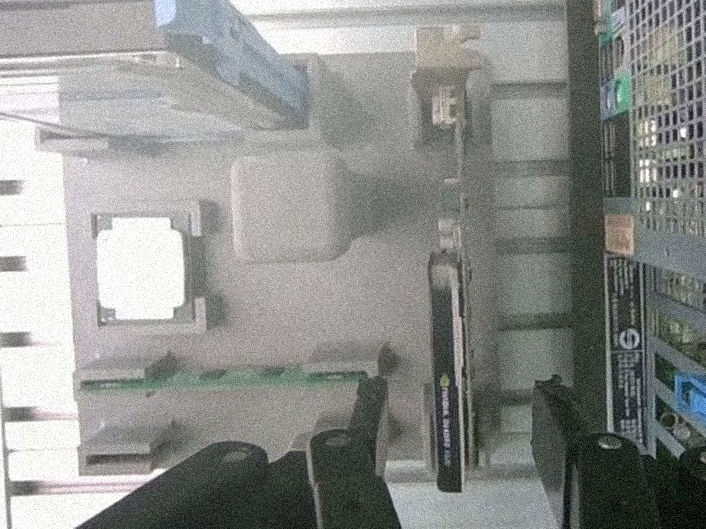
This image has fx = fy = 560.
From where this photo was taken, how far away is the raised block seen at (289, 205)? 145 mm
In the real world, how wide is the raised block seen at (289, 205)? 30 mm
